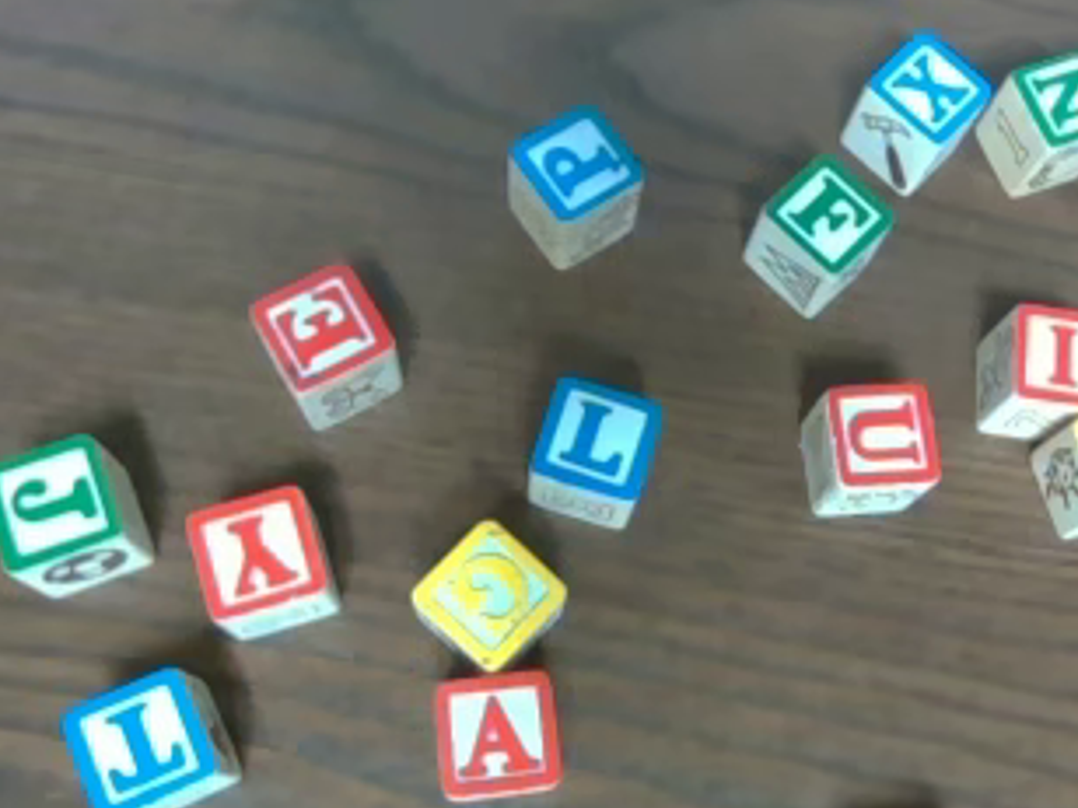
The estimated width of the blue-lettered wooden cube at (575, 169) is 4 centimetres.
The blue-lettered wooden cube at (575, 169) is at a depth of 33 centimetres.
